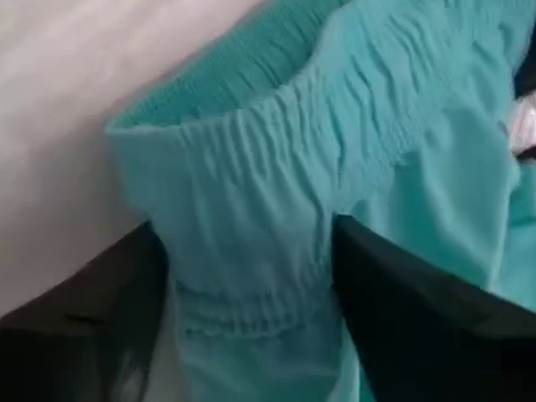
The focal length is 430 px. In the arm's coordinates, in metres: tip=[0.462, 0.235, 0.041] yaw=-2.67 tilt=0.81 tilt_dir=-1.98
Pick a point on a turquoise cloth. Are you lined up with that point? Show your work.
Turquoise cloth: pixel (319, 121)
Spot straight below the gripper: (248, 237)
Gap right in the image ≈ 0.010 m
Gap up in the image ≈ 0.028 m
Image right, in the arm's axes = (cos(yaw), sin(yaw)) = (cos(-2.67), sin(-2.67)) = (-0.891, -0.454)
Image up, in the arm's axes = (-sin(yaw), cos(yaw)) = (0.454, -0.891)
Move = gap right · image right + gap up · image up = 0.010 · (-0.891, -0.454) + 0.028 · (0.454, -0.891) = (0.004, -0.029) m
New position = tip + move = (0.462, 0.235) + (0.004, -0.029) = (0.466, 0.206) m
Distance to move = √(0.004² + (-0.029)²) = 0.029 m
Lined up (within 0.02 m)? 0.029 ≥ 0.02, so no
